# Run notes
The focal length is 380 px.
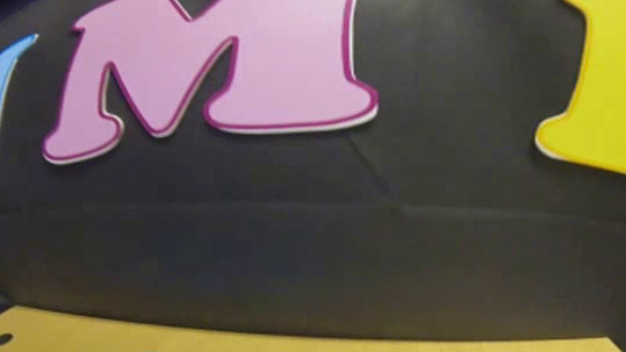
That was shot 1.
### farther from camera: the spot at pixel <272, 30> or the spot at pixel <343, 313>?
the spot at pixel <343, 313>

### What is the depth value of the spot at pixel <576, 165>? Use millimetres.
326 mm

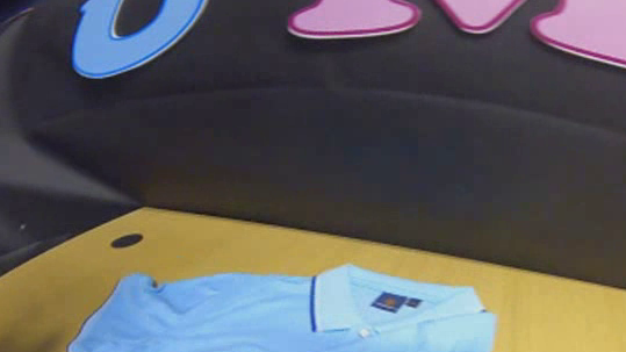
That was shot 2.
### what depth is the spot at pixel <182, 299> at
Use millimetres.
363 mm

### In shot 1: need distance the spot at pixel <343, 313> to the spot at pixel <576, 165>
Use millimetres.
348 mm

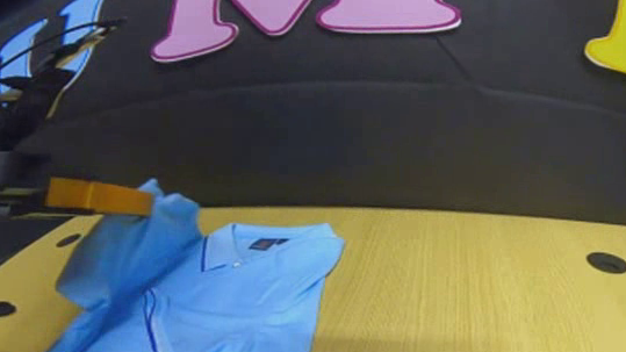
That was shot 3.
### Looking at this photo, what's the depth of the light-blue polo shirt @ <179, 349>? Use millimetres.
279 mm

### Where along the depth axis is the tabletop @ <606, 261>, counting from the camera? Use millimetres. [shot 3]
363 mm

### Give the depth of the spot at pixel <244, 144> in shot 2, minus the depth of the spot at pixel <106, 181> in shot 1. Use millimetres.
74 mm

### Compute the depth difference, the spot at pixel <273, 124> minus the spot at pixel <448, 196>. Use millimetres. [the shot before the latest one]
63 mm

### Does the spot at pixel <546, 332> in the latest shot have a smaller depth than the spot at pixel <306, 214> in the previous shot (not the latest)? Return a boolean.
true

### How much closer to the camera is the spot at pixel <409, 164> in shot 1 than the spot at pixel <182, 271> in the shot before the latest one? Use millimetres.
84 mm

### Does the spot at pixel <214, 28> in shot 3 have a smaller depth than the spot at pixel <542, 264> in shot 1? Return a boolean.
false

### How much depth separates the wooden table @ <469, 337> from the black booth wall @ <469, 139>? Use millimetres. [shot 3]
200 mm

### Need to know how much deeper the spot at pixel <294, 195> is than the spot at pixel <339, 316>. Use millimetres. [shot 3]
269 mm

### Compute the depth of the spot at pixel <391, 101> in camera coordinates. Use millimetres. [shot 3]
473 mm

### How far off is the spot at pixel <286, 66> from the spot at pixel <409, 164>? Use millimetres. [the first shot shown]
168 mm

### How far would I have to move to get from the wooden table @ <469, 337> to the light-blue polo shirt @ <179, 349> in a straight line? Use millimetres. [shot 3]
261 mm

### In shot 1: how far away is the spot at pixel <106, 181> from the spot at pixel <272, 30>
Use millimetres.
290 mm

